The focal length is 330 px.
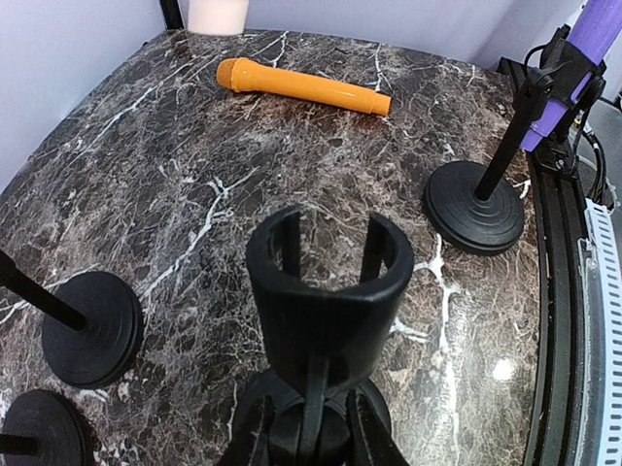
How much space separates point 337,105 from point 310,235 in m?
0.188

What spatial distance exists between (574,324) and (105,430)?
0.431 m

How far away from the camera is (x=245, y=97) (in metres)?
0.425

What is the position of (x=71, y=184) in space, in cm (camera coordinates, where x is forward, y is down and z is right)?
(35.6, -6.4, -29.9)

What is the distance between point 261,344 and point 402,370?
11.2 cm

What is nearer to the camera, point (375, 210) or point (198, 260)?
point (198, 260)

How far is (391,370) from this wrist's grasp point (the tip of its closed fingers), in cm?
16.5

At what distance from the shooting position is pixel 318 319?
71 millimetres

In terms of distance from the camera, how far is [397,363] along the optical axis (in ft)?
0.780

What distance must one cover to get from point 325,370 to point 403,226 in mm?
249

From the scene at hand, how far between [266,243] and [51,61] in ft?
1.973

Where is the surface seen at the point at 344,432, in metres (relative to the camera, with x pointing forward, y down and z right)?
(0.071, 0.048, 0.010)

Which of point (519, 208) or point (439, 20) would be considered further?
point (439, 20)

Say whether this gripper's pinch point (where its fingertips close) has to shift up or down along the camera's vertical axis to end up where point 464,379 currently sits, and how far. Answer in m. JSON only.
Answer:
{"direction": "down", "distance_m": 0.061}

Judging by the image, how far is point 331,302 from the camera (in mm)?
69

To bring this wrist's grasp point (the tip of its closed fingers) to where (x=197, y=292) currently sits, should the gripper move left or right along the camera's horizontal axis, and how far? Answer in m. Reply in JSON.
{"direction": "left", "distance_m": 0.093}

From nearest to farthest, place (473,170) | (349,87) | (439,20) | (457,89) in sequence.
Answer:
(473,170), (349,87), (457,89), (439,20)

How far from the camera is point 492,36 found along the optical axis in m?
0.475

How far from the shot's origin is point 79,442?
7.46 inches

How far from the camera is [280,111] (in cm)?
40.2

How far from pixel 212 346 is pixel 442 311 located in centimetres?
19.1

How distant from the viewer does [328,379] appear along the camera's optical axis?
82mm

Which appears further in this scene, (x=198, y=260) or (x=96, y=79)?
(x=96, y=79)

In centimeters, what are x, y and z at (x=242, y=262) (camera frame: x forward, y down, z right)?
(29.0, 2.5, -5.3)

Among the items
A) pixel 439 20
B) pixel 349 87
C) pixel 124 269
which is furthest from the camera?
pixel 439 20

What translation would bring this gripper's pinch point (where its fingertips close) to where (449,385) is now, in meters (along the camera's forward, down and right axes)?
(0.132, 0.064, 0.111)

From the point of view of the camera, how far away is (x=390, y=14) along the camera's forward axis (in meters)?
0.518
